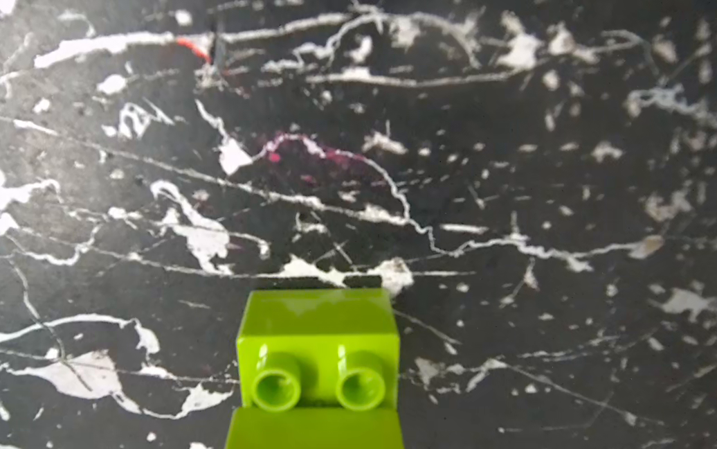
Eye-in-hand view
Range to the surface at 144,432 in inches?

4.6 inches.

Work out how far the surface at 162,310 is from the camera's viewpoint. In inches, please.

4.2 inches.

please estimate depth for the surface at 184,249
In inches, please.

4.0 inches.

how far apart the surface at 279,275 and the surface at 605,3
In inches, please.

3.2 inches.

